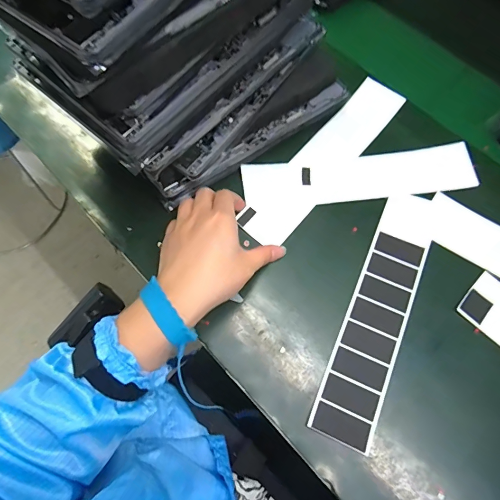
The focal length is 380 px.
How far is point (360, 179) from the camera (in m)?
0.430
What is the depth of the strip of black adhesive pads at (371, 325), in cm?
38.0
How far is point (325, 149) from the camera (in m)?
0.440
